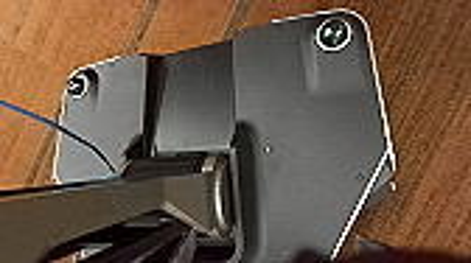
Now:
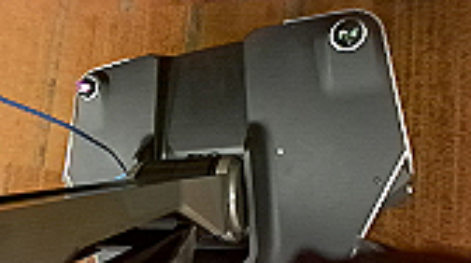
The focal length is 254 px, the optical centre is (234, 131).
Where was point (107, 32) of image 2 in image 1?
out of view
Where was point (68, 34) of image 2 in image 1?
out of view
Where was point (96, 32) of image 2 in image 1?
out of view
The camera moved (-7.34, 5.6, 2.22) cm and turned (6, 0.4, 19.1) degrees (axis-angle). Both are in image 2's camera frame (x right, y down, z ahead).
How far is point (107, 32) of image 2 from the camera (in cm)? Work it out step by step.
Same point in image 1: out of view, so can't triangulate
Estimated depth: about 93.1 cm
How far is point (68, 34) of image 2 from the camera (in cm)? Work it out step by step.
Same point in image 1: out of view, so can't triangulate
Estimated depth: about 100.6 cm
